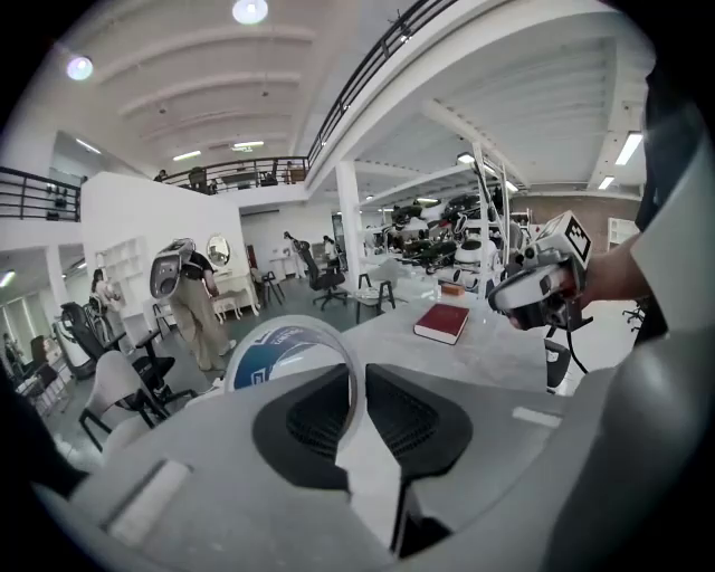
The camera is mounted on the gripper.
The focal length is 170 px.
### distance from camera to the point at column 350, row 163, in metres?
2.54

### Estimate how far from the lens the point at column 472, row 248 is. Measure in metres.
1.24

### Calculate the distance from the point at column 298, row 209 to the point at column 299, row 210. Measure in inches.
2

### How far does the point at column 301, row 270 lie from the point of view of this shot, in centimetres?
569

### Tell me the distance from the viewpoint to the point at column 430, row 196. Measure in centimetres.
206

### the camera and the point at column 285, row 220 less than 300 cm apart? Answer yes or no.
no

